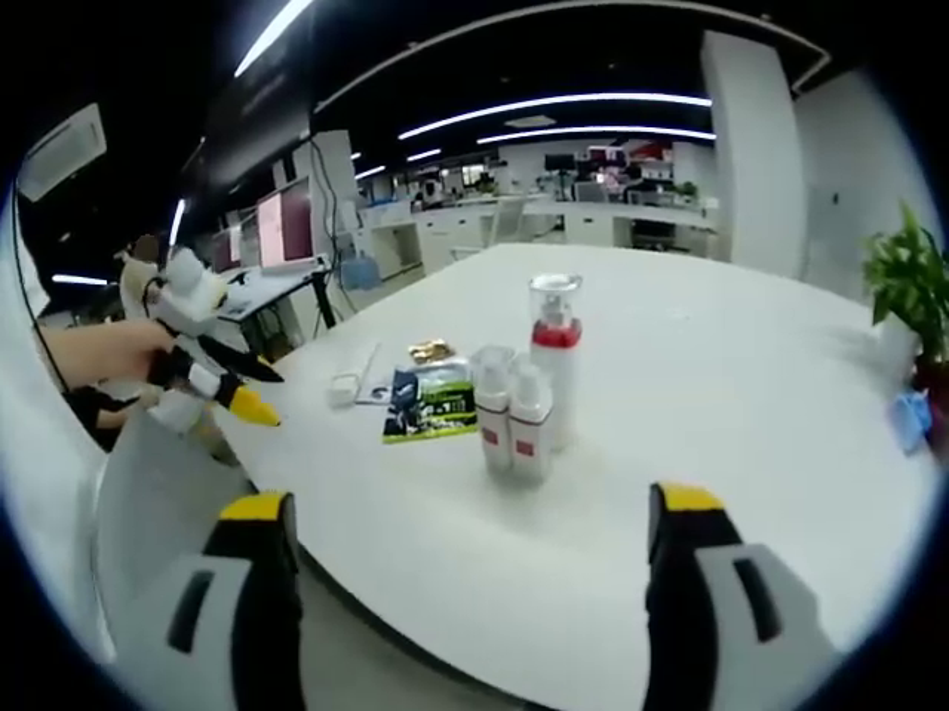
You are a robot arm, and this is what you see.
Along the camera's axes, how far is it from the tall bottle at pixel x=558, y=329 to the short bottle at pixel x=531, y=399 in each of left/right, up/down and forward/back?
(A) 1.0 inches to the left, 2.0 inches up and 0.6 inches back
(B) 1.0 inches to the left, 2.0 inches down and 0.6 inches back
(C) 1.0 inches to the right, 2.0 inches up and 0.6 inches back
(D) 1.0 inches to the right, 2.0 inches down and 0.6 inches back
Answer: B
Is the short bottle at pixel x=531, y=399 less than 0.53 inches wide from edge to edge?
(A) Yes
(B) No
Answer: B
